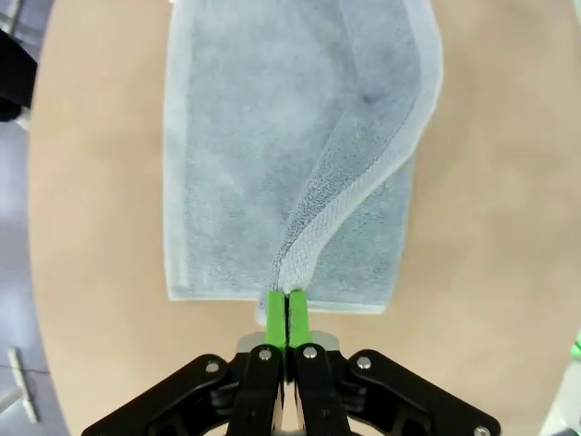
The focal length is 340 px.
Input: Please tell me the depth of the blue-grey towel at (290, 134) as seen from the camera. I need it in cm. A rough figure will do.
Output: 25cm
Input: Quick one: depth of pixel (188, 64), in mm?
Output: 248mm
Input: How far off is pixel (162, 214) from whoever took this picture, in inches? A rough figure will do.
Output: 10in
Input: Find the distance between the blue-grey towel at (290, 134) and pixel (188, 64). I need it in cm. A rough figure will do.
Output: 10cm
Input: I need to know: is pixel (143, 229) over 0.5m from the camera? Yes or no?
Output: No
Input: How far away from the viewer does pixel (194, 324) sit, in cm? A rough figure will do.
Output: 27cm
